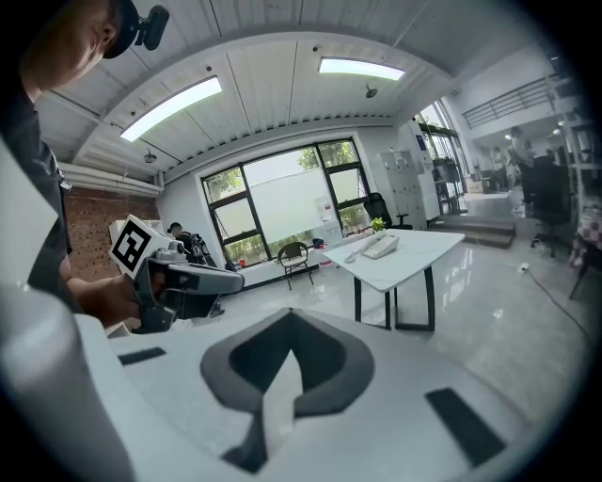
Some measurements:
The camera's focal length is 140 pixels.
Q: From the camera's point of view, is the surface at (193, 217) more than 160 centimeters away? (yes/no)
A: Yes.
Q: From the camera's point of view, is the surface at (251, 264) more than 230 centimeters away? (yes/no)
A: Yes.
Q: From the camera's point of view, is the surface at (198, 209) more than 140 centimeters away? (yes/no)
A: Yes.
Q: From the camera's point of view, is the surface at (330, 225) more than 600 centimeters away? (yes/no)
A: No.
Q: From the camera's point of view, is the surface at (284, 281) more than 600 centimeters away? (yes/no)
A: No.
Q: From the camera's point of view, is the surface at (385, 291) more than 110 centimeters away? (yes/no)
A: No.
